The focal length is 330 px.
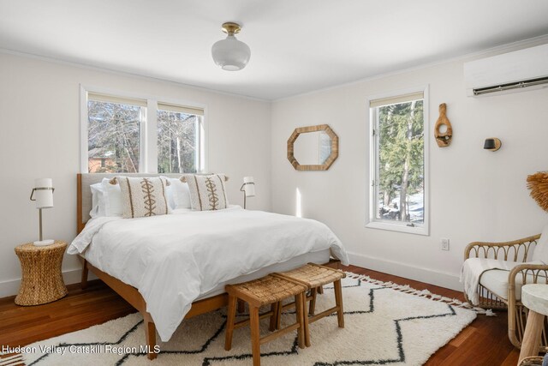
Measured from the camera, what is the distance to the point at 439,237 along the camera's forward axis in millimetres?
3555

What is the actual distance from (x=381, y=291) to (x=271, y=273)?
1.36 metres

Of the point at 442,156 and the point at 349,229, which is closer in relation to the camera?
the point at 442,156

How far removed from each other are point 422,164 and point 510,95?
107cm

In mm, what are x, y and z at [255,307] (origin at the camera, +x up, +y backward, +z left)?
(-765, -2039, 113)

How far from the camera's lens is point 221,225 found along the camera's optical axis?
274 centimetres

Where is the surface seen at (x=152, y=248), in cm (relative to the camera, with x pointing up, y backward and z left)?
(-44, -224, 82)

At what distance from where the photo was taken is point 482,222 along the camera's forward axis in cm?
324

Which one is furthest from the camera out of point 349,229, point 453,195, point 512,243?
point 349,229

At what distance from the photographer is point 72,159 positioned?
3568 millimetres

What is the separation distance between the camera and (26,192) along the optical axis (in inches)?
130

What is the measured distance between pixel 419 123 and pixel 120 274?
11.2 ft

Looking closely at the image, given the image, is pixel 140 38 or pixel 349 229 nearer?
pixel 140 38

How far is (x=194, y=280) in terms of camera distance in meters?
2.11

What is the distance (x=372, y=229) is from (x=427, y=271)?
0.79 m

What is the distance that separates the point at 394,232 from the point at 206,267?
256 centimetres

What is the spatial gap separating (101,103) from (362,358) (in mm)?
3698

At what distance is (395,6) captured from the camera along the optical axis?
7.80 feet

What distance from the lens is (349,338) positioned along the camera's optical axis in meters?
2.39

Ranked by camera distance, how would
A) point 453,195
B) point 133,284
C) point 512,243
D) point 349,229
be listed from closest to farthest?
point 133,284 < point 512,243 < point 453,195 < point 349,229

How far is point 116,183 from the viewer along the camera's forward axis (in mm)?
3486

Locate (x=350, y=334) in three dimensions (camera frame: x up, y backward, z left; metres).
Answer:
(-1.12, -2.44, -0.56)
